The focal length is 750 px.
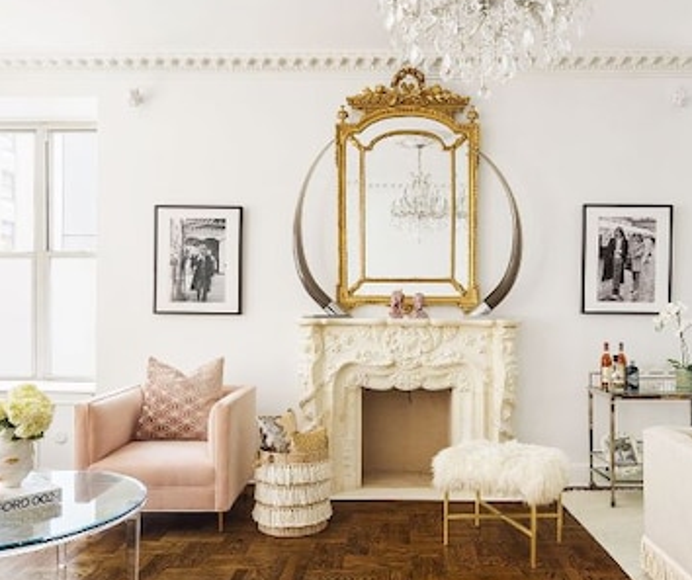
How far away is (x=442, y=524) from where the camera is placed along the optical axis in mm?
4525

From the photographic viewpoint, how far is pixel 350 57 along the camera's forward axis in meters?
5.35

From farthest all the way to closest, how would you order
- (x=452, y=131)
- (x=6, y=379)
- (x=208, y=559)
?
(x=6, y=379) → (x=452, y=131) → (x=208, y=559)

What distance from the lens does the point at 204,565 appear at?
3995 mm

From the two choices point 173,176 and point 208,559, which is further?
point 173,176

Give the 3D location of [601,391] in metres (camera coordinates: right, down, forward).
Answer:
(1.74, 0.69, 5.05)

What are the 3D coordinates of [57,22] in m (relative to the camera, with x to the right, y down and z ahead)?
(-1.87, -1.75, 5.02)

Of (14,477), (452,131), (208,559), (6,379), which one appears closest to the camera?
(14,477)

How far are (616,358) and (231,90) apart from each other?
3340mm

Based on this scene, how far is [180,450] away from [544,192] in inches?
119

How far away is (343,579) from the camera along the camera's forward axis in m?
3.76

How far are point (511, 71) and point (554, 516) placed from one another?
2.54m

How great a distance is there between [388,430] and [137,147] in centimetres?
280

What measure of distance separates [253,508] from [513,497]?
181 centimetres

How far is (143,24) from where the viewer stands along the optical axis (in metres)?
5.01

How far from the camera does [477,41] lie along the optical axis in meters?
2.75

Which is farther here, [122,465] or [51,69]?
[51,69]

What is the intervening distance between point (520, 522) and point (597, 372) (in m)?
1.32

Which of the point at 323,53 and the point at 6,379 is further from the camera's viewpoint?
the point at 6,379

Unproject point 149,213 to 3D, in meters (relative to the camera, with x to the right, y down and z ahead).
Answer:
(-1.42, -0.56, 5.61)

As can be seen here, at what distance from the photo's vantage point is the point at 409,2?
2.59 m

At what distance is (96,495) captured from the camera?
3.43m

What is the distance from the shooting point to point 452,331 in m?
5.21
